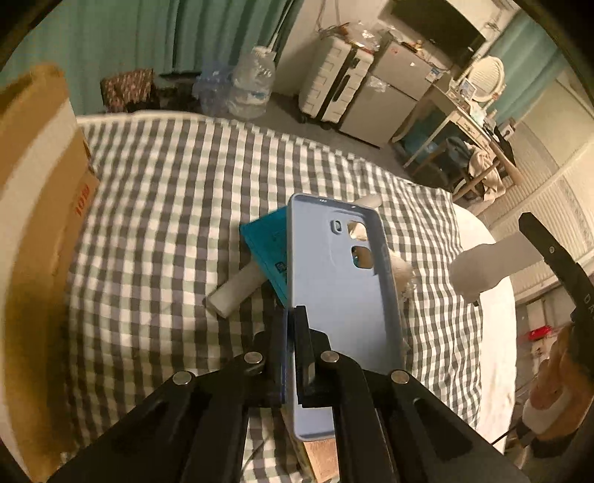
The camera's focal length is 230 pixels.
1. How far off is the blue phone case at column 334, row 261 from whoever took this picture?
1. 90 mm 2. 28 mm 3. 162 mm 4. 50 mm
3. 162 mm
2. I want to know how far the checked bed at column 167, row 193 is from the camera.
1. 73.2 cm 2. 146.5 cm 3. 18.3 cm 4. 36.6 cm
3. 18.3 cm
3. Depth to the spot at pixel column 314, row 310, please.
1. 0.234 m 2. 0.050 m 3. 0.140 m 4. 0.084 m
3. 0.140 m
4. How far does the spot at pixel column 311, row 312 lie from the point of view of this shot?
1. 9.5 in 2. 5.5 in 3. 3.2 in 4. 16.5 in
2. 5.5 in
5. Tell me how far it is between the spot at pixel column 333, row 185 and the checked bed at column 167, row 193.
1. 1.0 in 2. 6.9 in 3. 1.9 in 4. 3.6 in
2. 6.9 in
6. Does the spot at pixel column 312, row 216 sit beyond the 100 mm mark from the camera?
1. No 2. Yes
2. Yes
